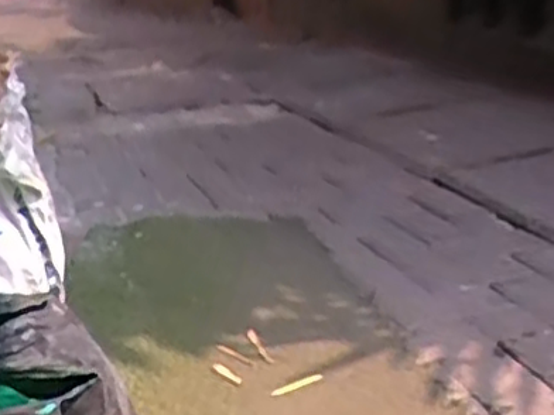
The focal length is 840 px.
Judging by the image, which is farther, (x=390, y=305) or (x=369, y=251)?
(x=369, y=251)

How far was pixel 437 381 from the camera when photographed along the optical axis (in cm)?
121.6

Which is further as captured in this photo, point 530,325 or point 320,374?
point 530,325

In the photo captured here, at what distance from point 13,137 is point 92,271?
2.437ft

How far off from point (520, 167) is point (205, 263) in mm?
1167

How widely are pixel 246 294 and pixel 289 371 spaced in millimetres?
314

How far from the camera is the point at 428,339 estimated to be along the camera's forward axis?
1.43 metres

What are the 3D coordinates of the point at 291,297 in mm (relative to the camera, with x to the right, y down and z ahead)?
(27, 164, 1525)

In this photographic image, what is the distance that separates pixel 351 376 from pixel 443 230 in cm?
83.1

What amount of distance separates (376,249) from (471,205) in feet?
1.24

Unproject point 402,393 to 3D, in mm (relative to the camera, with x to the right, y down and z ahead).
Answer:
(177, 264, 1191)

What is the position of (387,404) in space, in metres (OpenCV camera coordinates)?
(0.152, 0.271, 1.152)

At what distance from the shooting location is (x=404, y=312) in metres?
1.50

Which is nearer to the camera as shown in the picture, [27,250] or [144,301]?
[27,250]

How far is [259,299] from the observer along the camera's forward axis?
1523 millimetres

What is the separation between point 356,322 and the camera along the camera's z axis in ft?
4.49

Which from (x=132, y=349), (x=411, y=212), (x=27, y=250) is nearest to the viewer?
(x=27, y=250)

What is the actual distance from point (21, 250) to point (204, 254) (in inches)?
29.77

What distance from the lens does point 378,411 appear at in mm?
1137

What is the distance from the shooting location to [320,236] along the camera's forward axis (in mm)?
1954

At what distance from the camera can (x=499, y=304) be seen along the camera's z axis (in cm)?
147.1

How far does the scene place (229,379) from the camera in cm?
123.8

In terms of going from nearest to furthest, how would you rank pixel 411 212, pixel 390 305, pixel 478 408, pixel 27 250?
pixel 27 250
pixel 478 408
pixel 390 305
pixel 411 212
